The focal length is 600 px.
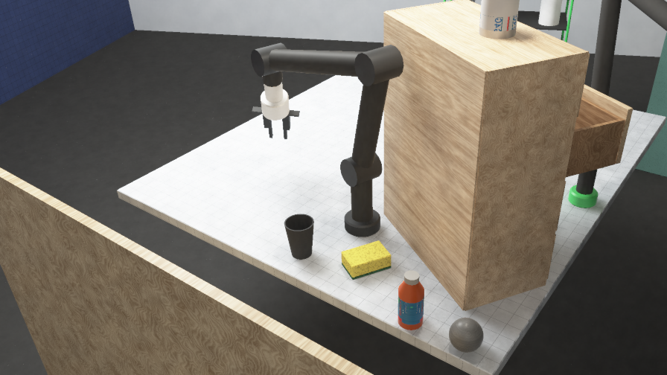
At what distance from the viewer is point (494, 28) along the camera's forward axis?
3.700 feet

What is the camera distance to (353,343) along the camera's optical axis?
2063mm

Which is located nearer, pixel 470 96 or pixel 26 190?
pixel 470 96

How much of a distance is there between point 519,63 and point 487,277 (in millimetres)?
460

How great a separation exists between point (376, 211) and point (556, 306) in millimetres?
998

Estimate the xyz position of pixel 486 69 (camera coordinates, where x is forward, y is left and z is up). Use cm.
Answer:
(100.8, -25.6, 19.7)

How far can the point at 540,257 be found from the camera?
128.7 centimetres

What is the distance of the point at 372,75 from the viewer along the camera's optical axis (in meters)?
1.231

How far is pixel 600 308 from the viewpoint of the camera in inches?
84.75

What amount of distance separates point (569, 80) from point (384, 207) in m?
0.637

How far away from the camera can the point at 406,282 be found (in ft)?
3.923

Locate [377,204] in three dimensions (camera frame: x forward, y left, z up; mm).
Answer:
(1643, -121, -48)

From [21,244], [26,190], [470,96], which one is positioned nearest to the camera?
[470,96]

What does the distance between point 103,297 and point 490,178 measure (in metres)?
0.789

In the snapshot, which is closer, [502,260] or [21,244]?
[502,260]

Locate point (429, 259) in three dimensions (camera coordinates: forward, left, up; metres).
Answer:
(1.387, -0.222, -0.165)

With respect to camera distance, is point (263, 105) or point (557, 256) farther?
point (263, 105)

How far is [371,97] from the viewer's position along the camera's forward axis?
129.1 cm

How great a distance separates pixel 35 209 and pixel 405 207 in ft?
2.660

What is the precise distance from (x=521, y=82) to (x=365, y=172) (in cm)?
48.8

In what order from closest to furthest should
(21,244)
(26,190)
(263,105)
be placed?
(26,190) → (21,244) → (263,105)

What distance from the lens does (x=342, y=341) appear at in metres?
2.074

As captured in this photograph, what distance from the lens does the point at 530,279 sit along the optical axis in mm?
1311
